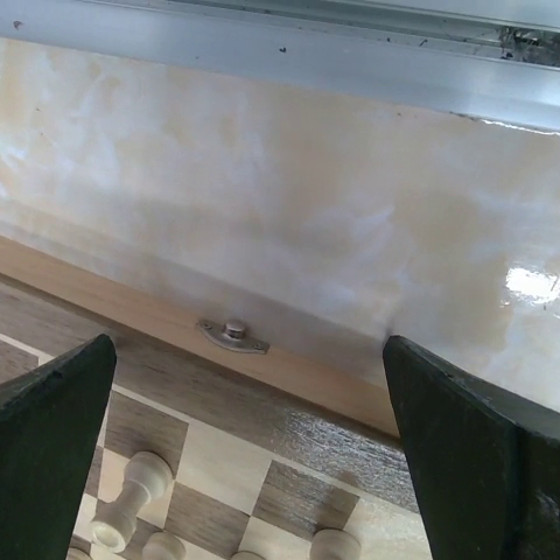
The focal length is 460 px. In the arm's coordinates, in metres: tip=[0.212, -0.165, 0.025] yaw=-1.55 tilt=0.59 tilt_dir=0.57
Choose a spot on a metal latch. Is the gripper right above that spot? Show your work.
Metal latch: pixel (229, 335)
Spot straight below the gripper: (257, 335)
Error right in the image ≈ -0.009 m
Error up in the image ≈ -0.001 m
Image right, in the arm's axes = (cos(yaw), sin(yaw)) = (cos(-1.55), sin(-1.55)) = (0.021, -1.000)
Image up, in the arm's axes = (-sin(yaw), cos(yaw)) = (1.000, 0.021)
Move = error right × image right + error up × image up = -0.009 × (0.021, -1.000) + (-0.001) × (1.000, 0.021) = (-0.001, 0.009) m
Goal = tip + move = (0.212, -0.165) + (-0.001, 0.009) = (0.211, -0.156) m
Distance to move = √((-0.001)² + 0.009²) = 0.009 m
Lined up (within 0.02 m)? 0.009 < 0.02, so yes
